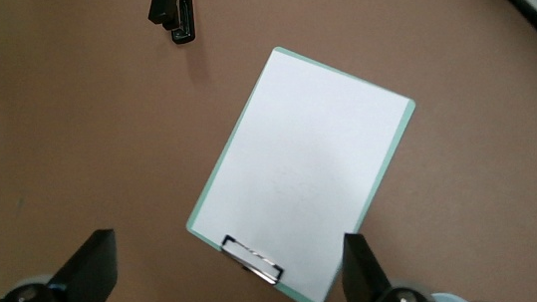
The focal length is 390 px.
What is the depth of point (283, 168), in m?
0.552
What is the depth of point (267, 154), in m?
0.564
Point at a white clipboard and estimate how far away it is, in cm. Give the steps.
Position in the image: (292, 184)
Edges: (252, 269), (345, 74)
Apparent size = √((345 - 252)² + (269 - 74)²) = 216 px
Physical size ≈ 30.3 cm
Depth = focal length × physical size / apparent size = 390 × 30.3 / 216 = 54.7 cm
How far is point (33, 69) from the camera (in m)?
0.741
